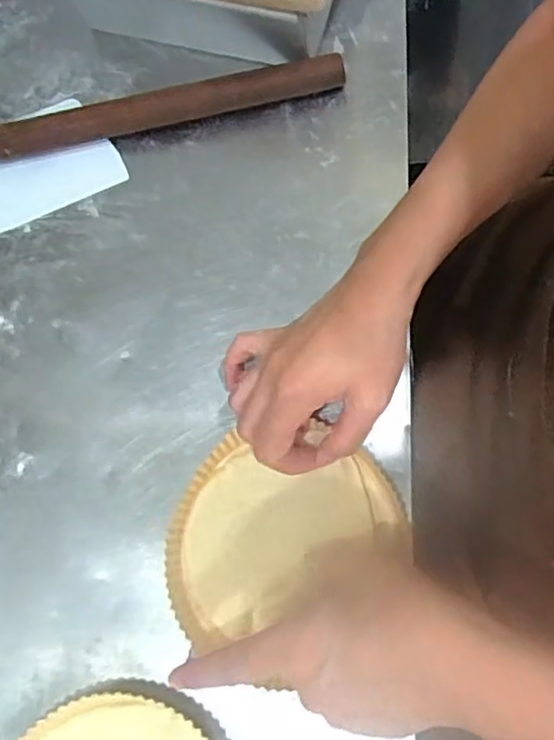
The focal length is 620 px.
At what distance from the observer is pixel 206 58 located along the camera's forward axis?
519 mm

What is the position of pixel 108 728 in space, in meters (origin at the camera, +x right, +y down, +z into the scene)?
(-0.095, 0.203, 0.407)

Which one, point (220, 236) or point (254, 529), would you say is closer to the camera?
point (254, 529)

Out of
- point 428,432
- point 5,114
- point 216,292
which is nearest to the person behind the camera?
point 216,292

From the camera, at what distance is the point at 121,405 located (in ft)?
1.507

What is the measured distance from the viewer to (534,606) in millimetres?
437

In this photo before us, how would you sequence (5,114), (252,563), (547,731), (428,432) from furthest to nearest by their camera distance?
(428,432), (5,114), (252,563), (547,731)

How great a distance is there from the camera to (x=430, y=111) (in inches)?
45.60

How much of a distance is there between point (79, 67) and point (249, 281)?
250 millimetres

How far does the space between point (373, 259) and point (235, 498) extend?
7.20 inches

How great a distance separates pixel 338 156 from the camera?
0.481 metres

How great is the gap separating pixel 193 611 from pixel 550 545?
22.8 cm

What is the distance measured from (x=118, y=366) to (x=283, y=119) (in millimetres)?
235

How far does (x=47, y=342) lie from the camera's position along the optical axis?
1.544 feet

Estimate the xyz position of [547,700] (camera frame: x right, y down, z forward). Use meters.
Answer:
(0.112, 0.134, 0.267)

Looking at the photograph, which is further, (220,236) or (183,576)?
(220,236)

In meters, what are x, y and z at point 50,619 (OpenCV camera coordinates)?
(-0.138, 0.151, 0.430)

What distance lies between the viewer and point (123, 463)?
449mm

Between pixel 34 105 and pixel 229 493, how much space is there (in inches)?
14.37

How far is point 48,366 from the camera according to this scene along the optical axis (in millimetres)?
467

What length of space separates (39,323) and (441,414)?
365 mm

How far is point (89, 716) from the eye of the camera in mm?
408

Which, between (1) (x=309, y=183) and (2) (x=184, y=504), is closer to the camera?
(2) (x=184, y=504)
